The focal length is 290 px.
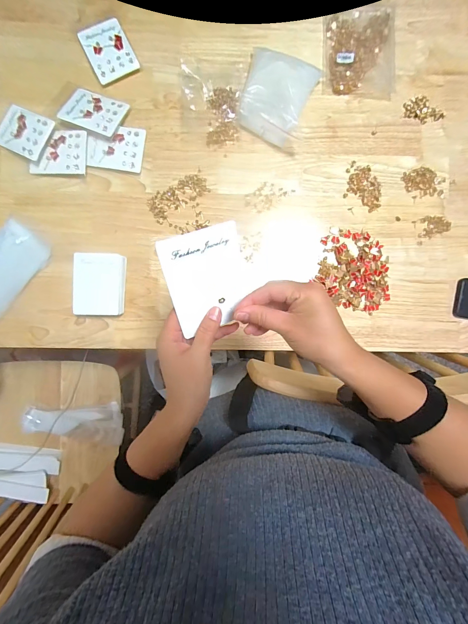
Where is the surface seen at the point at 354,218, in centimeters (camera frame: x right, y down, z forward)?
(23.1, -17.9, 55.6)

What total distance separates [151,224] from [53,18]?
1.503 ft

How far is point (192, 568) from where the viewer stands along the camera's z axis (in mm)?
188

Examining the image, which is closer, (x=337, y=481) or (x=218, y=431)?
(x=337, y=481)

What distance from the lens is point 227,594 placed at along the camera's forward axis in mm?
177

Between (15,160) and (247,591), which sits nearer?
(247,591)

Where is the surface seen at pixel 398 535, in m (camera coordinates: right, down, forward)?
(0.106, 0.144, 0.188)

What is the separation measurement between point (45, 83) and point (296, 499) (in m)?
0.806

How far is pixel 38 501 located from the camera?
792 mm

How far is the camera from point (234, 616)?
0.545 ft

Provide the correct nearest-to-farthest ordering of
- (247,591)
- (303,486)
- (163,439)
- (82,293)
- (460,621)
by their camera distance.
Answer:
(460,621) < (247,591) < (303,486) < (163,439) < (82,293)

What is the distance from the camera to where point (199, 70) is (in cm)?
53.5

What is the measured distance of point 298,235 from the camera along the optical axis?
562mm

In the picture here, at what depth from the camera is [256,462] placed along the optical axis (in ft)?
0.873

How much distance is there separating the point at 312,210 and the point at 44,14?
659 millimetres

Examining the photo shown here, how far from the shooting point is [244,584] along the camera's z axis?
0.181 metres

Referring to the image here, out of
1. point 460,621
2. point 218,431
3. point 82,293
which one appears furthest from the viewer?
point 82,293

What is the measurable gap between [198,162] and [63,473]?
897 millimetres

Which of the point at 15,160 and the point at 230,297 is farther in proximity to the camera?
the point at 15,160

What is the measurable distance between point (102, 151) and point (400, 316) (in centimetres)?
64.7

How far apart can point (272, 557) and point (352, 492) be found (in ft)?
0.245

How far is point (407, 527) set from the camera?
19.3 centimetres

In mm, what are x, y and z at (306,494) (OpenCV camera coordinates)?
(57, 142, 227)
